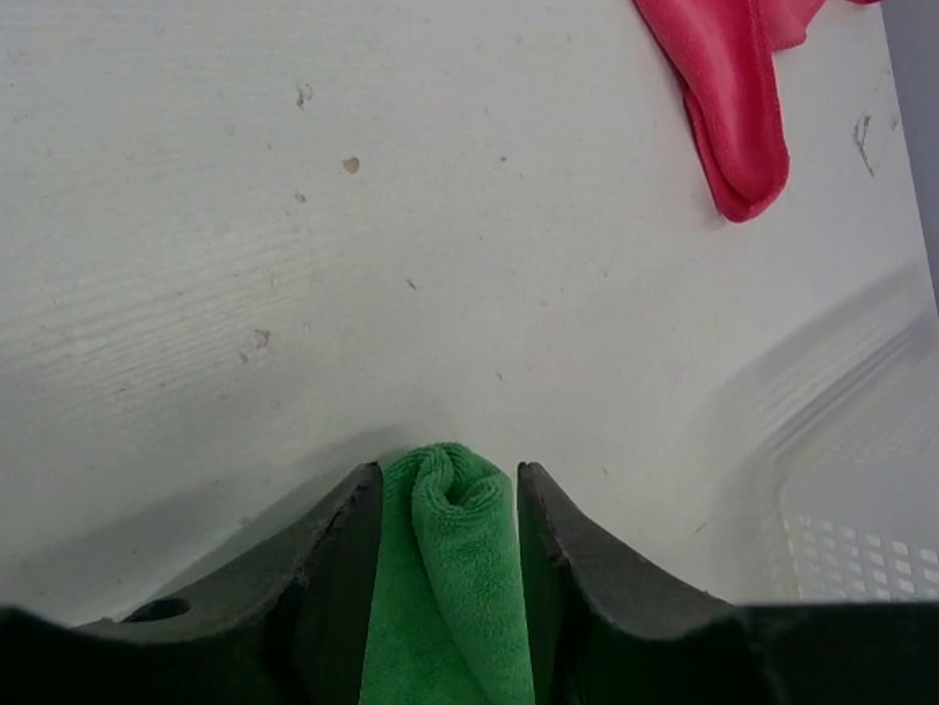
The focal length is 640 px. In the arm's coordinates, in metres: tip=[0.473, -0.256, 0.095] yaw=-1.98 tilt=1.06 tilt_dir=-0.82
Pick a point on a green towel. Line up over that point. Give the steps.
Green towel: pixel (449, 687)
Where the gripper would land: (318, 454)
Offset right in the image ~ 0.049 m
Offset up in the image ~ -0.086 m
Image right, in the arm's axes = (cos(yaw), sin(yaw)) = (cos(-1.98), sin(-1.98)) = (-0.398, -0.917)
Image up, in the arm's axes = (-sin(yaw), cos(yaw)) = (0.917, -0.398)
Move = offset right * image right + offset up * image up = 0.049 * (-0.398, -0.917) + (-0.086) * (0.917, -0.398) = (-0.098, -0.011) m
New position = tip + move = (0.473, -0.256) + (-0.098, -0.011) = (0.375, -0.267) m
Length of the move = sqrt((-0.098)**2 + (-0.011)**2) = 0.099 m
Already lined up (within 0.02 m)? 0.099 >= 0.02, so no
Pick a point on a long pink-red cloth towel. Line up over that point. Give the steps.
Long pink-red cloth towel: pixel (717, 20)
Where the gripper would land: (318, 454)
Offset right in the image ~ 0.206 m
Offset up in the image ~ 0.224 m
Image right, in the arm's axes = (cos(yaw), sin(yaw)) = (cos(-1.98), sin(-1.98)) = (-0.398, -0.917)
Image up, in the arm's axes = (-sin(yaw), cos(yaw)) = (0.917, -0.398)
Move = offset right * image right + offset up * image up = 0.206 * (-0.398, -0.917) + 0.224 * (0.917, -0.398) = (0.123, -0.278) m
New position = tip + move = (0.473, -0.256) + (0.123, -0.278) = (0.596, -0.534) m
Length of the move = sqrt(0.123**2 + (-0.278)**2) = 0.304 m
Already lined up (within 0.02 m)? 0.304 >= 0.02, so no
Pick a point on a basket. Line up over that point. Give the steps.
Basket: pixel (892, 516)
Where the gripper would land: (318, 454)
Offset right in the image ~ 0.272 m
Offset up in the image ~ -0.036 m
Image right, in the arm's axes = (cos(yaw), sin(yaw)) = (cos(-1.98), sin(-1.98)) = (-0.398, -0.917)
Image up, in the arm's axes = (-sin(yaw), cos(yaw)) = (0.917, -0.398)
Move = offset right * image right + offset up * image up = 0.272 * (-0.398, -0.917) + (-0.036) * (0.917, -0.398) = (-0.141, -0.235) m
New position = tip + move = (0.473, -0.256) + (-0.141, -0.235) = (0.332, -0.491) m
Length of the move = sqrt((-0.141)**2 + (-0.235)**2) = 0.274 m
Already lined up (within 0.02 m)? 0.274 >= 0.02, so no
